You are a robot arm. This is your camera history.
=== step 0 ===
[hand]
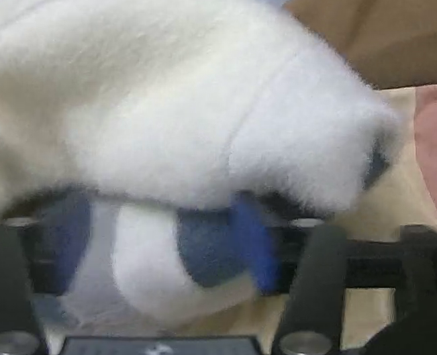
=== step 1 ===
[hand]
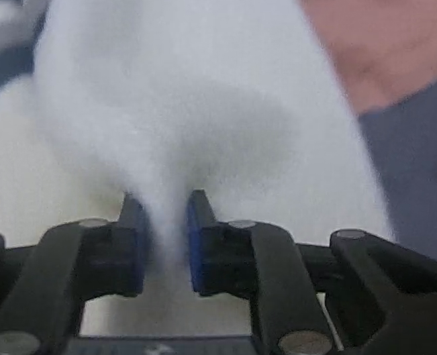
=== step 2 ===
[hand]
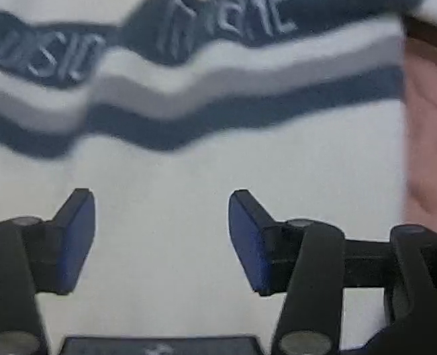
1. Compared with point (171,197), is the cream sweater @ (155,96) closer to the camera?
No.
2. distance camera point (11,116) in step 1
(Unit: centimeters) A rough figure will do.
28
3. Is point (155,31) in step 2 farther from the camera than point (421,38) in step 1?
Yes.
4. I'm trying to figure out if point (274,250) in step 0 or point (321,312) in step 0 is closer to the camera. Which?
point (321,312) in step 0
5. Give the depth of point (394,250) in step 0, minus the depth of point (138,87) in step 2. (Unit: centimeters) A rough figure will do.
-28
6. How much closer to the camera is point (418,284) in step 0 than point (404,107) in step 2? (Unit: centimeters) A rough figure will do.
25
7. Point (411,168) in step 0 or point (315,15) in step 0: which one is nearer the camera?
point (411,168) in step 0
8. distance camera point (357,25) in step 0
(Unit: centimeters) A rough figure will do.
31
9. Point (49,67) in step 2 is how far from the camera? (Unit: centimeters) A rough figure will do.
43
